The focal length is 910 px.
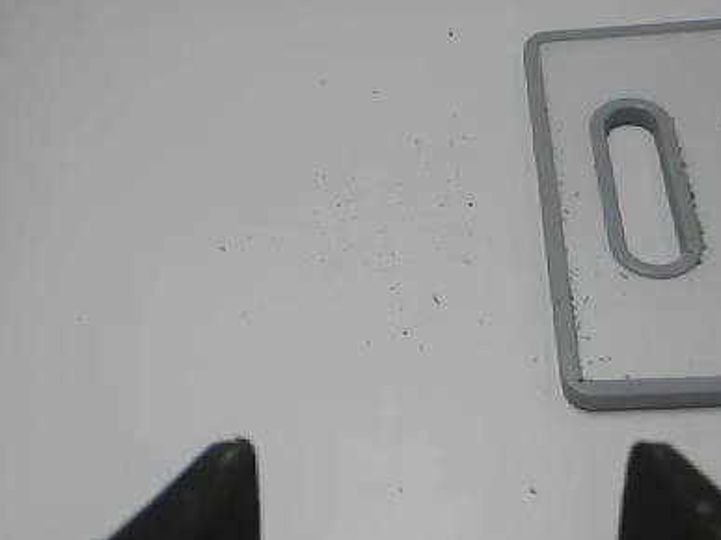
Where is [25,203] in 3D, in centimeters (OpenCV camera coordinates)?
(-16.8, -3.3, 47.7)

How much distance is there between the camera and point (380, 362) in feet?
1.28

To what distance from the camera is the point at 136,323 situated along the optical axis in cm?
42.1

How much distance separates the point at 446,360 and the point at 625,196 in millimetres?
122

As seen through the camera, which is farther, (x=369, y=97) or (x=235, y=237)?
(x=369, y=97)

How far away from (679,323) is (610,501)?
84mm

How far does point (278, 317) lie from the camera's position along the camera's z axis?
413 millimetres

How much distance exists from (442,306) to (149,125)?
201 mm

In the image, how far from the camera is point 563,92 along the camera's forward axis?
472 mm

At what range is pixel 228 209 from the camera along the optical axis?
456mm

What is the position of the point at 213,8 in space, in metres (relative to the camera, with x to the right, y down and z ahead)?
(-0.088, -0.157, 0.559)

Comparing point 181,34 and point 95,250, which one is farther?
point 181,34

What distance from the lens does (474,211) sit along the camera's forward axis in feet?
1.43

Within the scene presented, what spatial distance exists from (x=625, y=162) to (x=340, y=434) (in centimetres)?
19.4

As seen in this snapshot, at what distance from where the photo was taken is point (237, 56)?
1.731ft

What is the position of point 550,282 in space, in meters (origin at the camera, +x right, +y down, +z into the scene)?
(0.084, 0.005, 0.398)

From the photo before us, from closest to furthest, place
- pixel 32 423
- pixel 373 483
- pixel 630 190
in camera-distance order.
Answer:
pixel 373 483 < pixel 32 423 < pixel 630 190

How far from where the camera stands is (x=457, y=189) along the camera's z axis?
44.5 centimetres

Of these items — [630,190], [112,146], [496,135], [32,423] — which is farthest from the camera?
[112,146]

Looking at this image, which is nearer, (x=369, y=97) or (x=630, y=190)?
(x=630, y=190)

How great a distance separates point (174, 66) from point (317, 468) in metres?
0.27

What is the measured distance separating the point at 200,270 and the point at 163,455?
0.09 metres

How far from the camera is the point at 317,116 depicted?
1.604ft
